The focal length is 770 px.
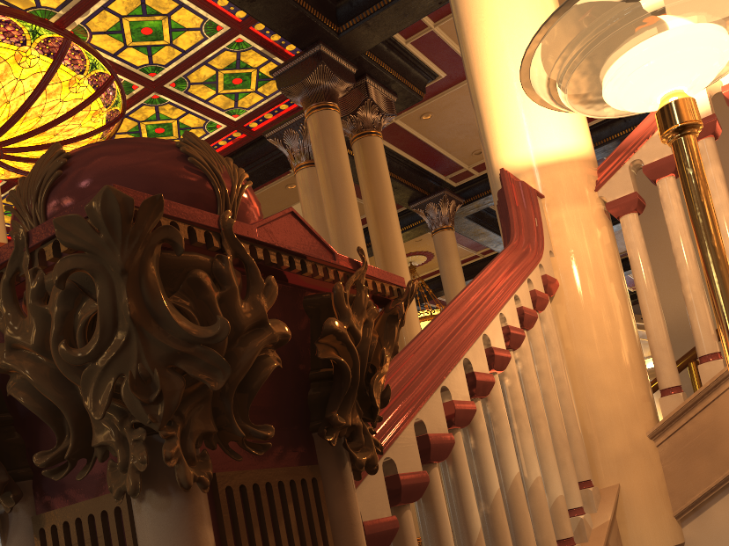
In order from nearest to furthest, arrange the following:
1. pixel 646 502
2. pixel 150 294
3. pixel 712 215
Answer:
pixel 150 294, pixel 712 215, pixel 646 502

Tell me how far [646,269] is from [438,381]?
119 centimetres

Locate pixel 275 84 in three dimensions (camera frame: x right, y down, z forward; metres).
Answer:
(-1.03, -2.06, 9.26)

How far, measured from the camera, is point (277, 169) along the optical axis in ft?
34.4

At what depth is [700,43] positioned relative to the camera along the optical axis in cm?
158

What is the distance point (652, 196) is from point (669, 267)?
3.80 feet

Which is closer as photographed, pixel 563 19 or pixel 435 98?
pixel 563 19

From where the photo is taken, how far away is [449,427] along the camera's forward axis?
4.90ft

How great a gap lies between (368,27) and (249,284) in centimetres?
775

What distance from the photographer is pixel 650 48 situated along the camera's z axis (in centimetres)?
158

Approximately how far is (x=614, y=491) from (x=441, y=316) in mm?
885

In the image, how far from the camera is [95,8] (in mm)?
7623

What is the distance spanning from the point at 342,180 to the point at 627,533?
6.23 metres

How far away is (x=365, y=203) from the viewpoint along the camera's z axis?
8789mm

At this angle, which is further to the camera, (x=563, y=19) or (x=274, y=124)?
(x=274, y=124)

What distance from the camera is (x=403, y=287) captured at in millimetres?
1041

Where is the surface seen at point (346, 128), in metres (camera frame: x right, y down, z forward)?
(-0.22, -1.57, 9.08)

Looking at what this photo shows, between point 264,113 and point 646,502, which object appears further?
point 264,113

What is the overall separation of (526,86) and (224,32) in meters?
6.96

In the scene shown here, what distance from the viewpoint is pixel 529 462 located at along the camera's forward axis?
1794 mm

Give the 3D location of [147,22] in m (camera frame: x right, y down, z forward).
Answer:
(-2.07, -2.30, 7.92)

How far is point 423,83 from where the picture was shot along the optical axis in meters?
9.62

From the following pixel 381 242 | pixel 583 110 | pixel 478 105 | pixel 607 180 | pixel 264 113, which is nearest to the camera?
pixel 583 110
